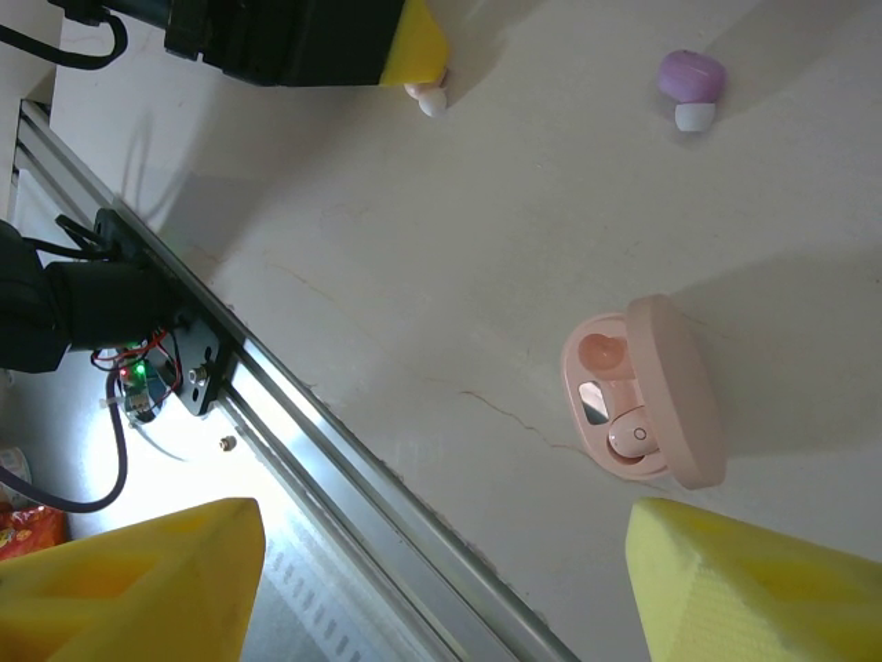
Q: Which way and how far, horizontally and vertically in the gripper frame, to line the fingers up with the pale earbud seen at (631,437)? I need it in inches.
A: Right 2.5 in, down 1.6 in.
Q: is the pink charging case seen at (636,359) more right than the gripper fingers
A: Yes.
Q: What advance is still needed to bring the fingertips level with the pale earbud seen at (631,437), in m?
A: 0.079 m.
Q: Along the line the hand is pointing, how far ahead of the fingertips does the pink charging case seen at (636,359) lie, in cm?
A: 6.4 cm.
